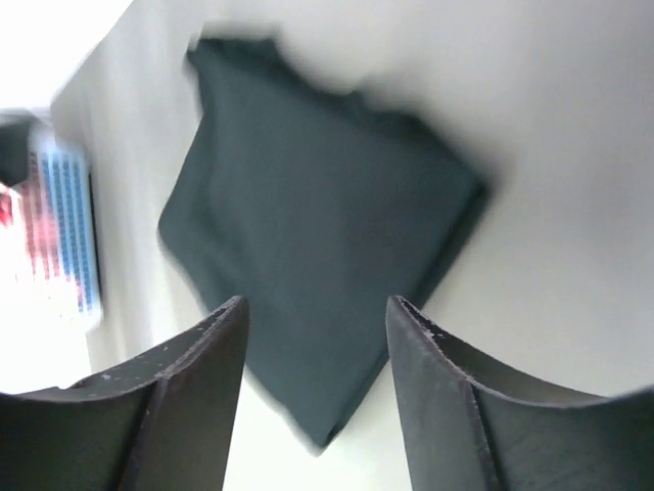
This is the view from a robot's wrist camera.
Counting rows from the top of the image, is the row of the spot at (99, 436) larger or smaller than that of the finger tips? larger
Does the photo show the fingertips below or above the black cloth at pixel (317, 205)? below
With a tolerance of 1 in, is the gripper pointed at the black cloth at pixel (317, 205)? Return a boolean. false
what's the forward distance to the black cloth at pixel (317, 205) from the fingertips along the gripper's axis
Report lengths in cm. 10.4
